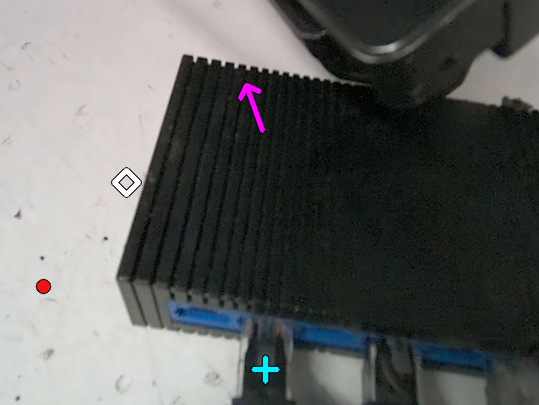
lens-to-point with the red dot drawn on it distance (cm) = 12.1
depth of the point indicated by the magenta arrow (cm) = 13.1
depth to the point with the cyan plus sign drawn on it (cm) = 10.1
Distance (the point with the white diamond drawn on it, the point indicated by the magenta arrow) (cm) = 4.6
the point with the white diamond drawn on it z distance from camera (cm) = 13.9
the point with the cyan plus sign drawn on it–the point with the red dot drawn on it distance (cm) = 6.4
